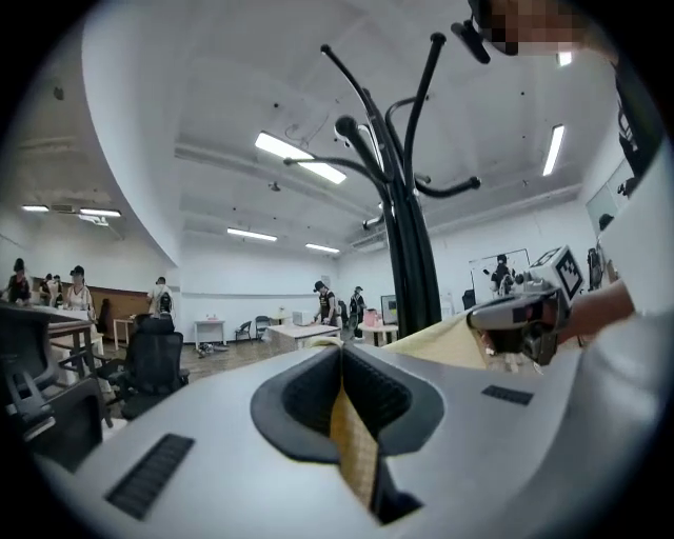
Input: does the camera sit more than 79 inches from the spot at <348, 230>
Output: yep
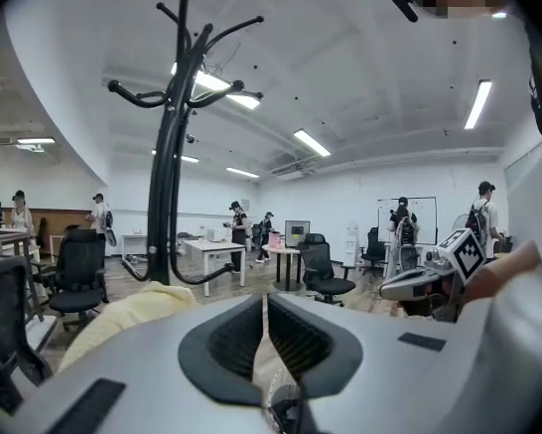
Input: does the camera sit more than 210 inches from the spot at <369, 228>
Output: nope
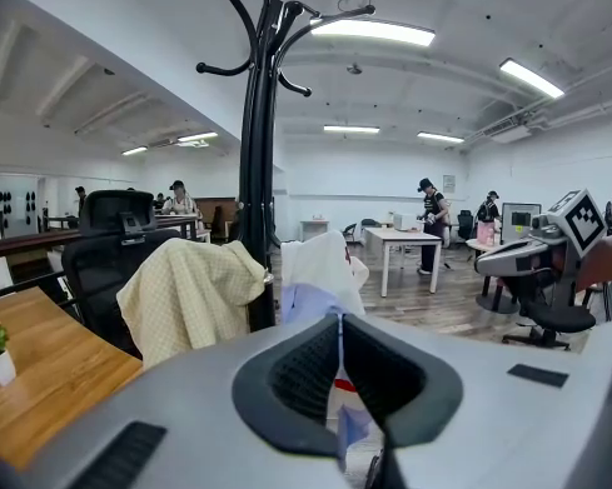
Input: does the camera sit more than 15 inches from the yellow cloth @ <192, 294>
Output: nope
